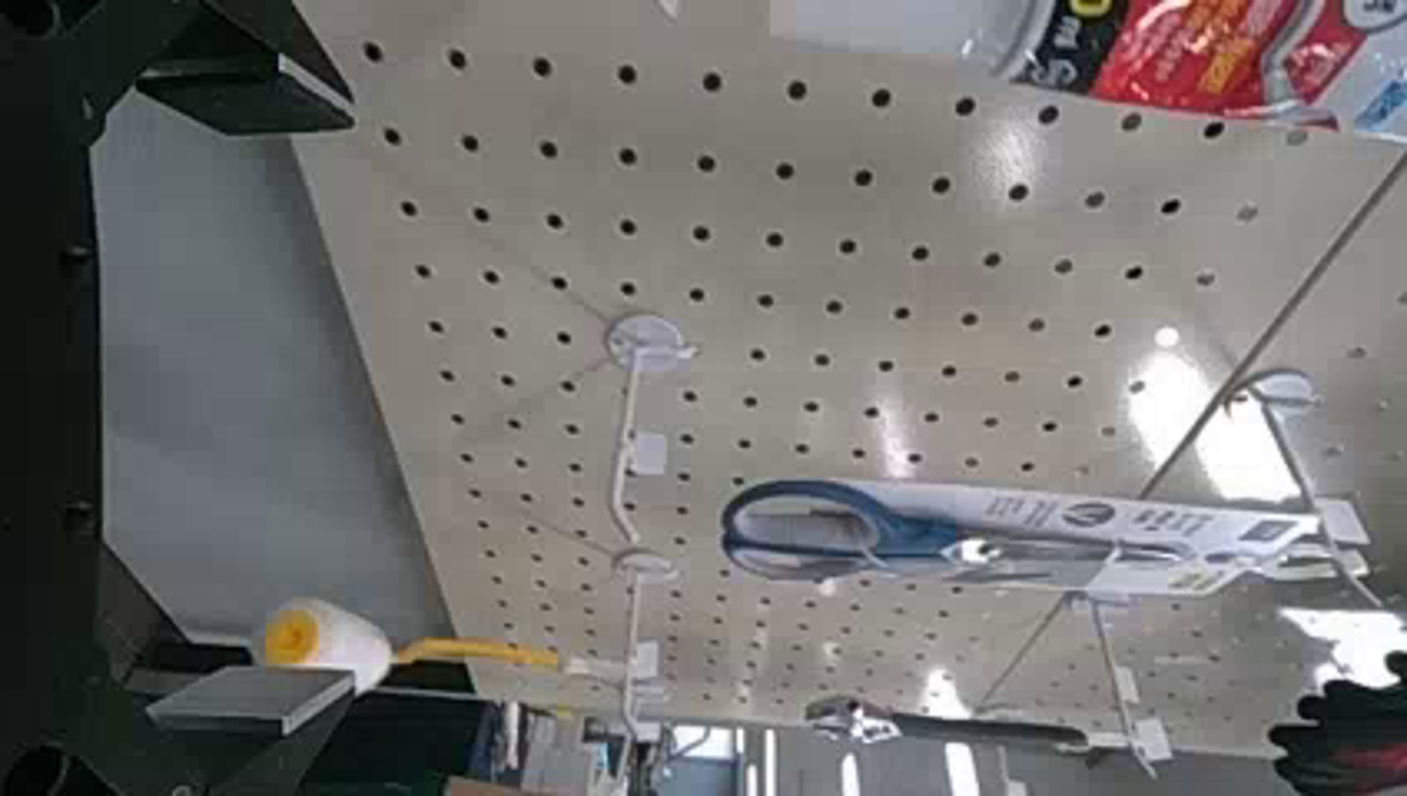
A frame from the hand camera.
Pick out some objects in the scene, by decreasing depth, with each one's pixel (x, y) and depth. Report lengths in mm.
1. white paint roller: [316, 635], 353 mm
2. white metal pegboard hook: [1285, 393], 320 mm
3. white metal pegboard hook: [648, 343], 320 mm

